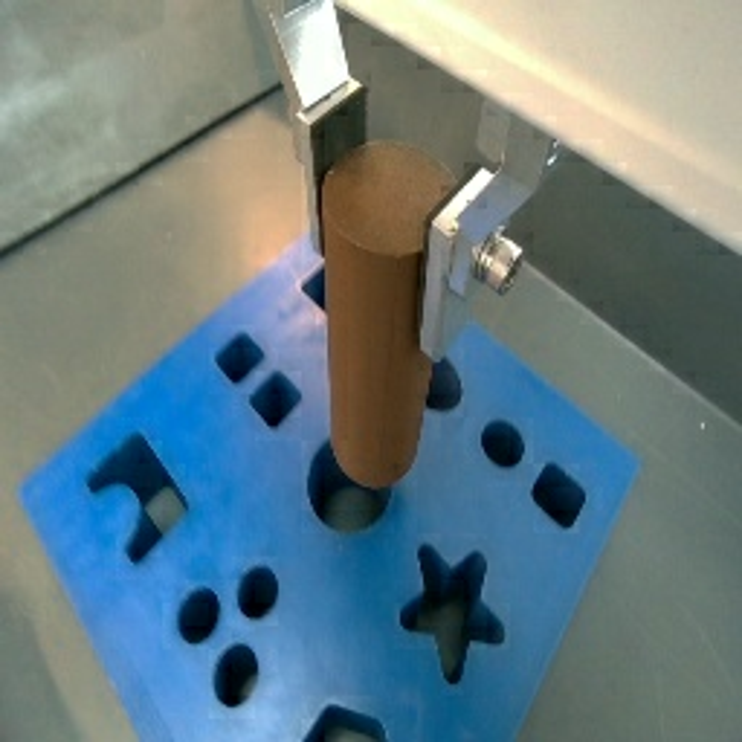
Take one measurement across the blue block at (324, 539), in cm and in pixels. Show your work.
Physical size ~ 24.4 cm
Endpoints: (91, 423), (552, 653)
Apparent size = sqrt((552 - 91)**2 + (653 - 423)**2) = 515 px
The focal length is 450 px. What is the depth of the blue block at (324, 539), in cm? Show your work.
Depth = focal length * physical size / apparent size = 450 * 24.4 / 515 = 21.3 cm
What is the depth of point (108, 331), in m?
0.342
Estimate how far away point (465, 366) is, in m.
0.264
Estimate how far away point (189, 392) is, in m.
0.253
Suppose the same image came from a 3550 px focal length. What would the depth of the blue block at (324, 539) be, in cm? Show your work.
Depth = focal length * physical size / apparent size = 3550 * 24.4 / 515 = 168.2 cm
